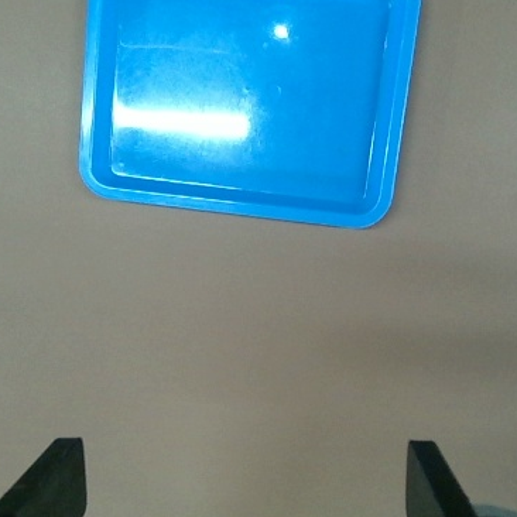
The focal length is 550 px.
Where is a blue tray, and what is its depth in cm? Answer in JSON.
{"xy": [249, 69], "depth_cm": 58.1}
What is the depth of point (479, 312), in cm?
61.5
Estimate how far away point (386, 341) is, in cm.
62.4
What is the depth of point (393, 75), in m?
0.555
